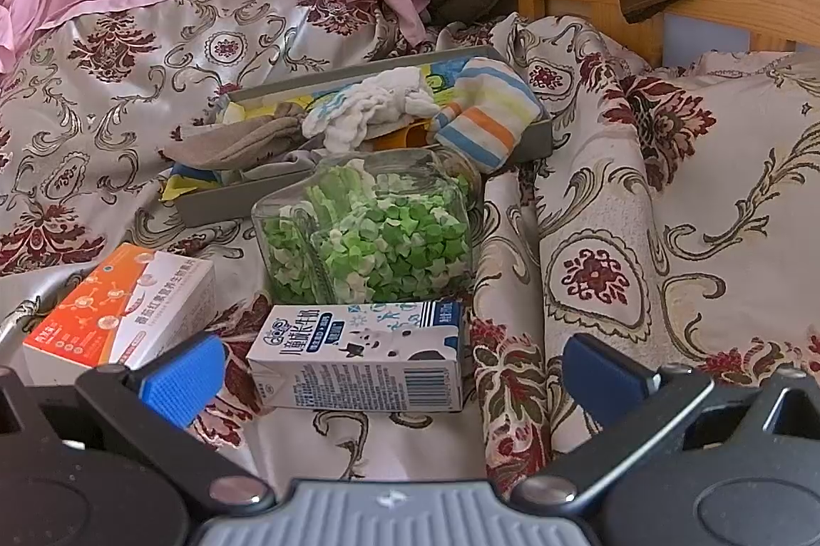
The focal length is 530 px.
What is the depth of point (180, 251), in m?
0.41
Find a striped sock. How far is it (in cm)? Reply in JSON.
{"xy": [487, 124], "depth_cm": 41.8}
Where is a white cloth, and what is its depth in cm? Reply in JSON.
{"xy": [373, 112], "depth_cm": 42.6}
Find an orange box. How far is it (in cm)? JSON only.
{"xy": [124, 321], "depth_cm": 27.3}
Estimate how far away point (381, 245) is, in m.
0.32
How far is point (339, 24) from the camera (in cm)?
76.1
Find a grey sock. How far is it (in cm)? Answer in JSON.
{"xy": [238, 141], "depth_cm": 43.5}
